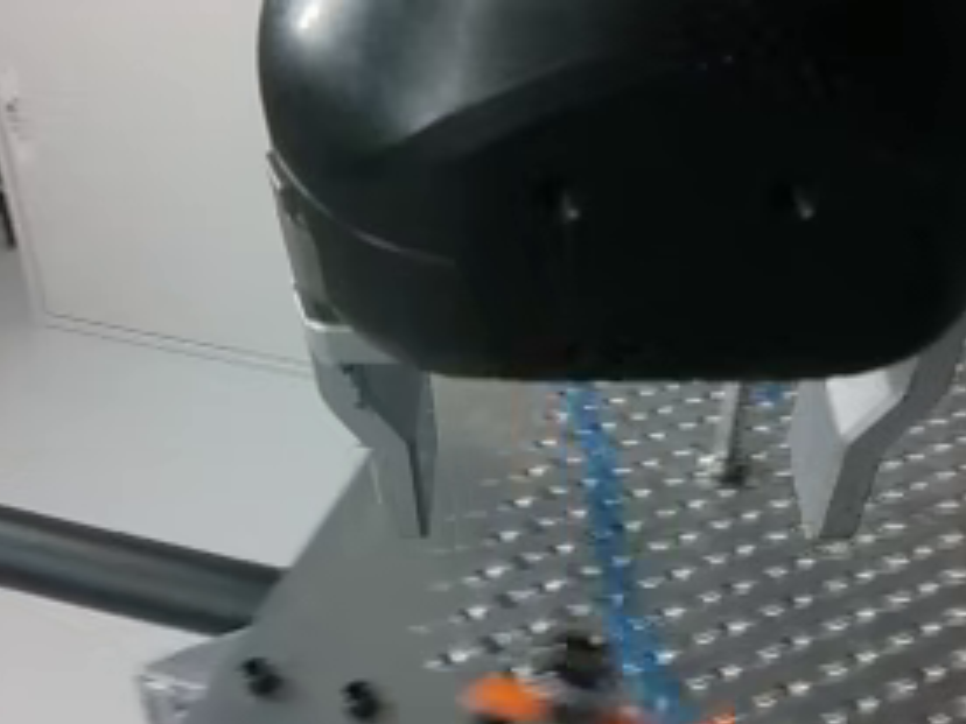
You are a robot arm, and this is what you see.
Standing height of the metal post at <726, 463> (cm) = 3
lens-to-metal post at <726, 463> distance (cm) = 40
